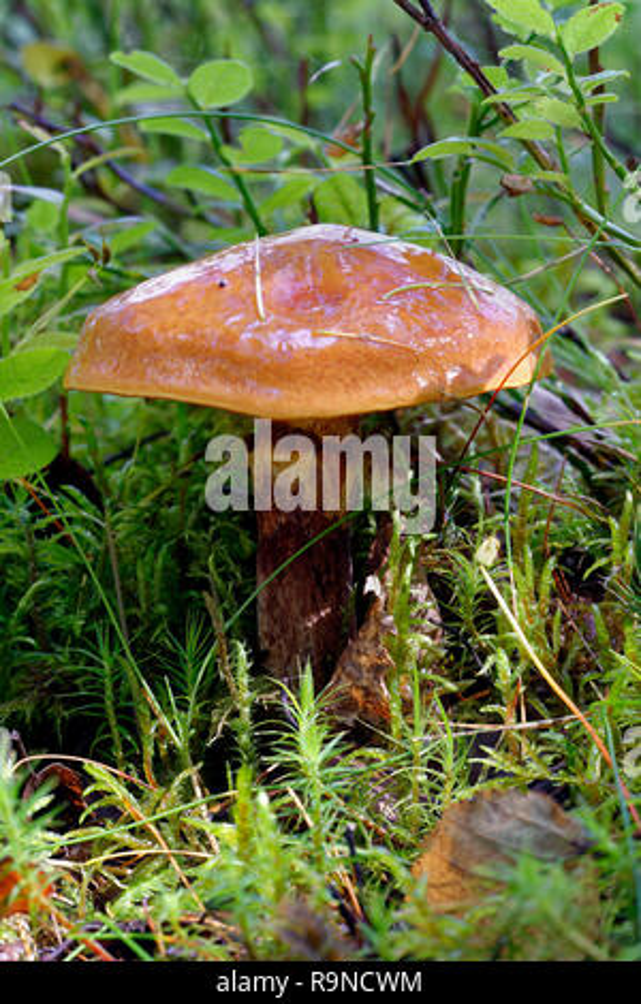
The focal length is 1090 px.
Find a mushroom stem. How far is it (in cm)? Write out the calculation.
Position in the image: (308, 575)
Edges: (291, 682), (315, 421)
Span in the image = √((315 - 291)² + (682 - 421)²) = 262 px
Real span ≈ 6.0 cm
Depth = focal length × real span / span in the image = 1090 × 6.0 / 262 = 25.0 cm
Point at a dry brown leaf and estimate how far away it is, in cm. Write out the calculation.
Position in the image: (492, 842)
Edges: (417, 876), (565, 812)
Span in the image = √((565 - 417)² + (876 - 812)²) = 161 px
Real span ≈ 2.6 cm
Depth = focal length × real span / span in the image = 1090 × 2.6 / 161 = 17.6 cm
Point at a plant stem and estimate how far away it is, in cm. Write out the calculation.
Position in the image: (368, 133)
Edges: (368, 37), (372, 229)
Span in the image = √((372 - 368)² + (229 - 37)²) = 192 px
Real span ≈ 4.7 cm
Depth = focal length × real span / span in the image = 1090 × 4.7 / 192 = 26.7 cm
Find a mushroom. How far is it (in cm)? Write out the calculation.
Position in the image: (310, 379)
Edges: (263, 661), (392, 238)
Span in the image = √((392 - 263)² + (661 - 238)²) = 442 px
Real span ≈ 8.6 cm
Depth = focal length × real span / span in the image = 1090 × 8.6 / 442 = 21.2 cm
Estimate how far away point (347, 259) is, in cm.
21.9
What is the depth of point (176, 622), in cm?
25.9
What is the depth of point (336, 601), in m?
0.249
